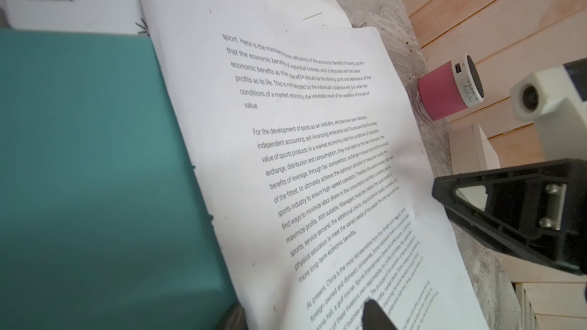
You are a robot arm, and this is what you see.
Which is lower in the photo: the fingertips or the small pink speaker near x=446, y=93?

The fingertips.

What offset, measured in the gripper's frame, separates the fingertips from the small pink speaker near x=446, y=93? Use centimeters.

Right: 18.4 cm / up: 4.1 cm / forward: 25.0 cm.

